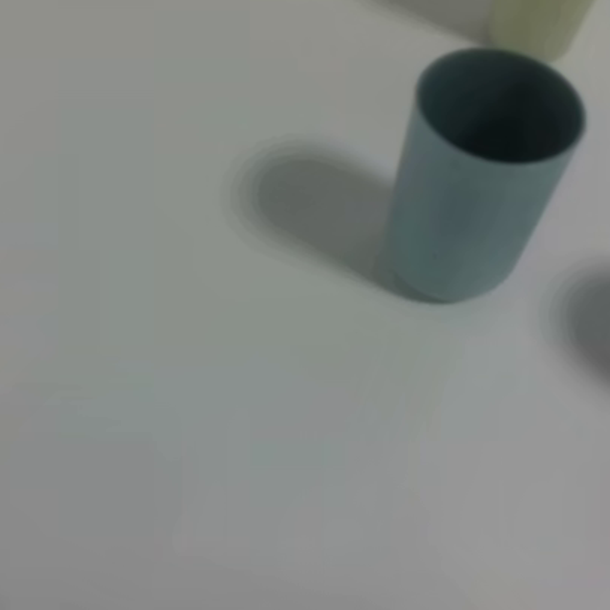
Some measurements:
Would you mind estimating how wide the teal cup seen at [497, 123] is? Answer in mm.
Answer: ~62 mm
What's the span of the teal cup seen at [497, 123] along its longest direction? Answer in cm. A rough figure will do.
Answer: ~11 cm
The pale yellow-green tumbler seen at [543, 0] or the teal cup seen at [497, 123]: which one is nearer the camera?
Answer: the teal cup
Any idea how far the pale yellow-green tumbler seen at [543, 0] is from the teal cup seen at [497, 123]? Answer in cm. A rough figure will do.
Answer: ~14 cm
